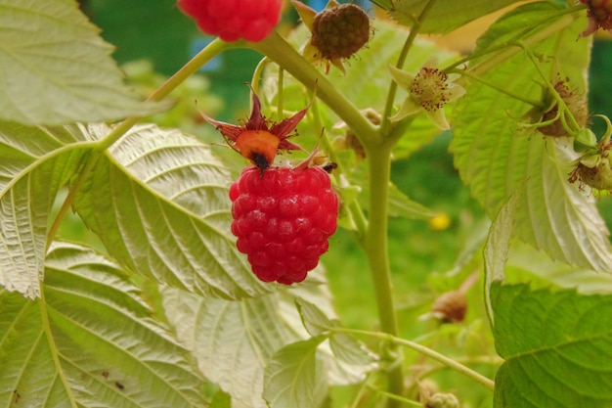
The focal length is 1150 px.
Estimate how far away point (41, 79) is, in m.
0.164
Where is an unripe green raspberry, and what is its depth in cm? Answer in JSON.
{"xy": [573, 108], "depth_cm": 22.5}
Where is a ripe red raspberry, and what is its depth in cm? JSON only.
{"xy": [283, 220], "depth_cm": 20.2}
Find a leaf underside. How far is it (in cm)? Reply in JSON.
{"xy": [167, 213], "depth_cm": 23.2}
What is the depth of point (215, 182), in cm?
24.1
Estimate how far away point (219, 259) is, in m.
0.233
